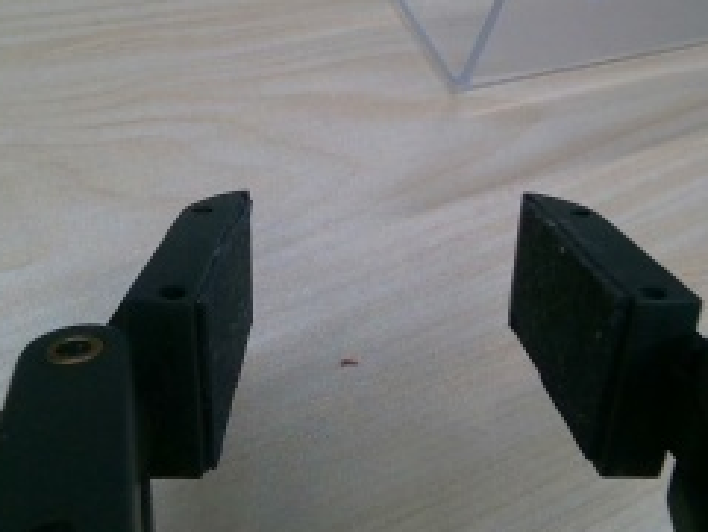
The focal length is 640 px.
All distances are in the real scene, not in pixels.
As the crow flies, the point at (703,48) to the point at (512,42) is 8.4cm.
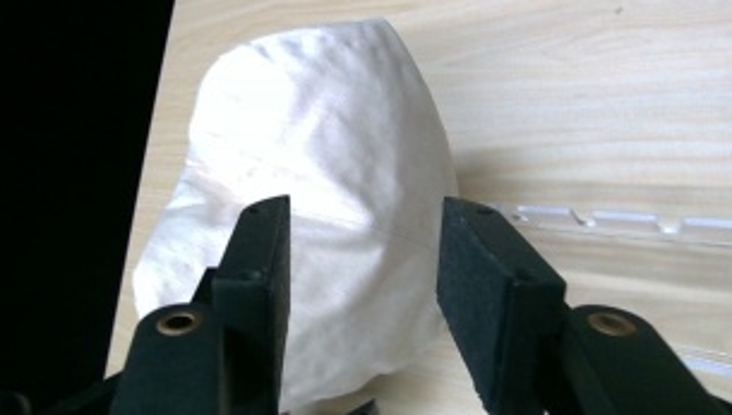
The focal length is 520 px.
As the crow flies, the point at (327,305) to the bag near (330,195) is 5.2cm.
